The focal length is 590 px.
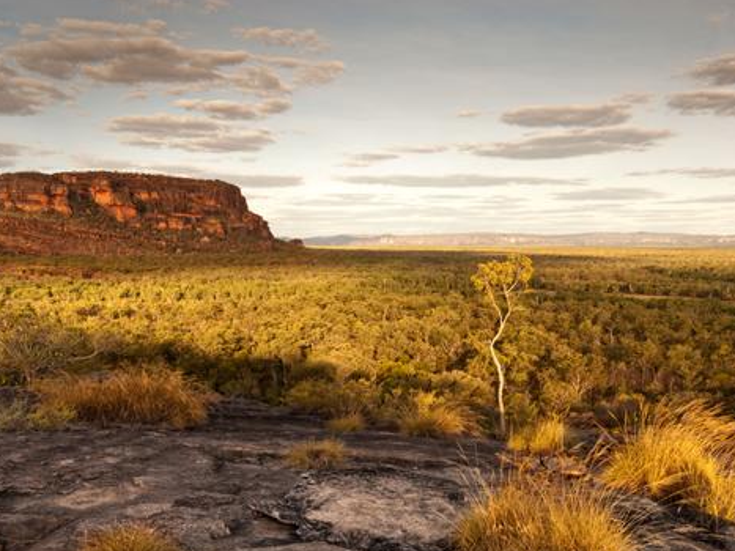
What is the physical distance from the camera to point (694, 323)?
26613 mm

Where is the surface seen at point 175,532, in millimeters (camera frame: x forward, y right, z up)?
(4057, -1305, -1752)

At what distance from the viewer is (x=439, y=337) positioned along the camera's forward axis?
2462 centimetres

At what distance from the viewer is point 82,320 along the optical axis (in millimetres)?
27957

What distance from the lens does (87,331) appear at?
24.4m

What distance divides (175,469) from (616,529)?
4018 mm

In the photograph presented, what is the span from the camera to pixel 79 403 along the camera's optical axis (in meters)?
8.47

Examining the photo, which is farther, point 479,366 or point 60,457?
point 479,366

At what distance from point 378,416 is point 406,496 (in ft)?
24.2

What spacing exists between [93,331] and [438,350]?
14.0 metres

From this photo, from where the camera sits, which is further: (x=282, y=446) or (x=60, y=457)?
(x=282, y=446)

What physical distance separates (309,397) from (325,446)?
25.7ft

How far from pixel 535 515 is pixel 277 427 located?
6585 mm

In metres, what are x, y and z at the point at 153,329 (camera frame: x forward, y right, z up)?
(25.58, -9.15, -2.33)

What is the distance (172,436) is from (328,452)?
2238mm

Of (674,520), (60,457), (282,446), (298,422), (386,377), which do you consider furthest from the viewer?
(386,377)

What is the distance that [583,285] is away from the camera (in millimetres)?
52775

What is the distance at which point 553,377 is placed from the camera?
19252mm

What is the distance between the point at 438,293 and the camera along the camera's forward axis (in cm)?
3980

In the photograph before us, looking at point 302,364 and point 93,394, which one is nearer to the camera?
point 93,394

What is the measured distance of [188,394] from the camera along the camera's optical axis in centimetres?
946

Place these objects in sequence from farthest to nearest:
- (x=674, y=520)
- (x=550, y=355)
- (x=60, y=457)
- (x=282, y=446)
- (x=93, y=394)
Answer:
(x=550, y=355)
(x=93, y=394)
(x=282, y=446)
(x=60, y=457)
(x=674, y=520)

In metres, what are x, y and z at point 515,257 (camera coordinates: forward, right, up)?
(12.29, 3.07, 0.37)
